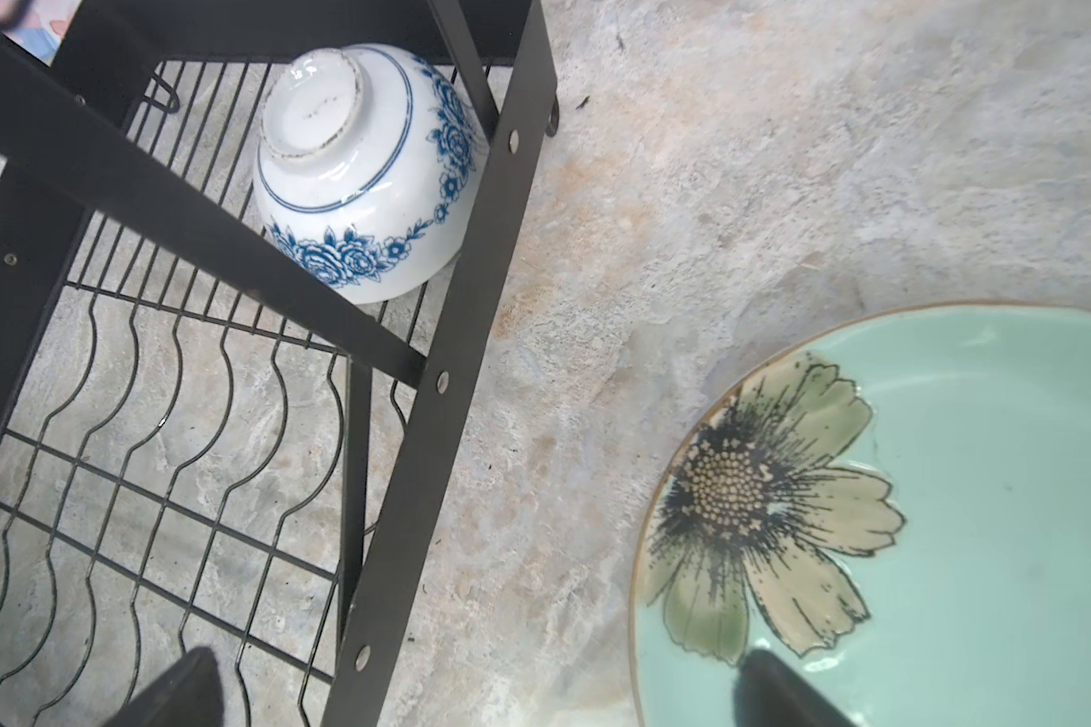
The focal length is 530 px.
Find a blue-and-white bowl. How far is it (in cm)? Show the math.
Location: (374, 148)
Edges: (260, 143), (471, 201)
Size in pixels = √((471 − 260)² + (201 − 143)²) = 219 px
Real size ≈ 8.8 cm
Distance from the camera = focal length × real size / size in pixels = 530 × 8.8 / 219 = 21.3 cm
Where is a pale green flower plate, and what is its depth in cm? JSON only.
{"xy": [971, 508], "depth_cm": 16.3}
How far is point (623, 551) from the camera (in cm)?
21.7
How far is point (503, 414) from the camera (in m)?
0.246
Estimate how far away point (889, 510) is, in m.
0.169
